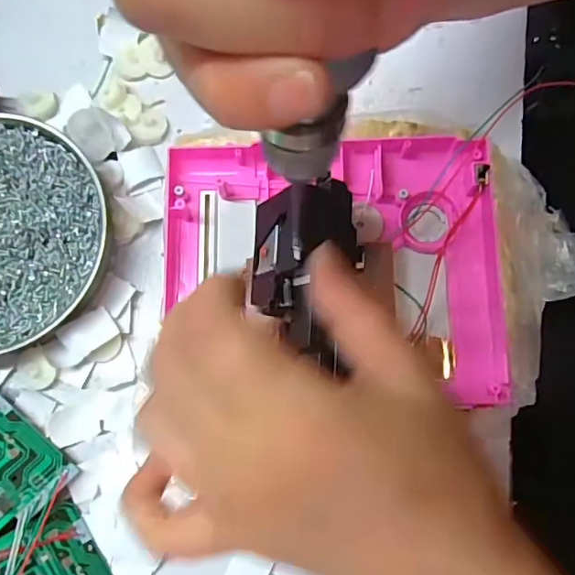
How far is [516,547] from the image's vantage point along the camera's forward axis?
15.3 centimetres

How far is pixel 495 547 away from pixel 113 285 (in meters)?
0.231

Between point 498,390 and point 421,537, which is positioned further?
point 498,390

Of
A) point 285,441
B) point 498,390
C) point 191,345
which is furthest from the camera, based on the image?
point 498,390

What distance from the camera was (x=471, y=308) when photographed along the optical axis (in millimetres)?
252

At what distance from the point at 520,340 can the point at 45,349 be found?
0.249 meters

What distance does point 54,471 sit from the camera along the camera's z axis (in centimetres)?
26.2

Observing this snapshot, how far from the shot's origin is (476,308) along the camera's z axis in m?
0.251

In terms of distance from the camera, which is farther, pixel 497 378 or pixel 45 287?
pixel 45 287

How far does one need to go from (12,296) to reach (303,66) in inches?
10.19

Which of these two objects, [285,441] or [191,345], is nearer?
[285,441]

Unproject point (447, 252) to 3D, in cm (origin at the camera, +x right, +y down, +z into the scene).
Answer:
(8.0, -1.7, 26.1)

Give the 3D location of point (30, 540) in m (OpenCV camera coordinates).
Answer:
(-0.130, 0.129, 0.250)

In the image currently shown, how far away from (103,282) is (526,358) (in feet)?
0.751

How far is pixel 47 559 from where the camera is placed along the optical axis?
9.84 inches

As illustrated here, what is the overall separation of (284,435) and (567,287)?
7.41 inches

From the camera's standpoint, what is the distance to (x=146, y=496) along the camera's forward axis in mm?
175

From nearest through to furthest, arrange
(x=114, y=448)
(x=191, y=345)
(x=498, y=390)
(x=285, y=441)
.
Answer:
(x=285, y=441)
(x=191, y=345)
(x=498, y=390)
(x=114, y=448)

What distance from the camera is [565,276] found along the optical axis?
0.259 m

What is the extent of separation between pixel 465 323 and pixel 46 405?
0.228 m

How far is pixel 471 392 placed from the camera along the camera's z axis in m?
0.238

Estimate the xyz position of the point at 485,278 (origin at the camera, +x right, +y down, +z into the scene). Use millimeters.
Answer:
(98, -4, 255)

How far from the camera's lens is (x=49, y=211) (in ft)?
0.982
